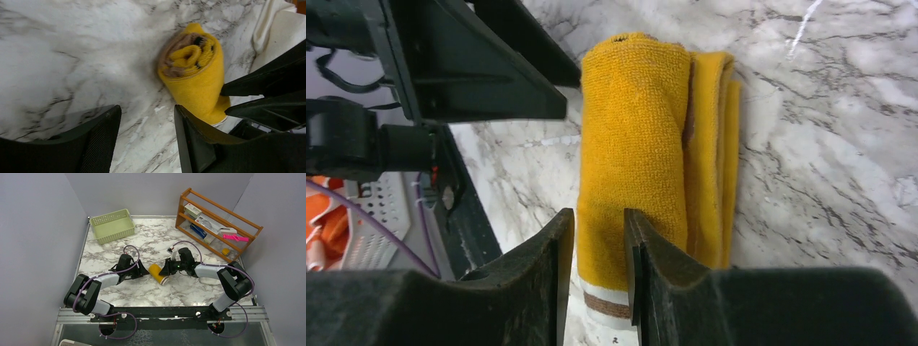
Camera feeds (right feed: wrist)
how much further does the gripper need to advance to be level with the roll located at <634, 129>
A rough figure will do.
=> 2 centimeters more.
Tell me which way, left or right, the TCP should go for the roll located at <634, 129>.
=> Should be right.
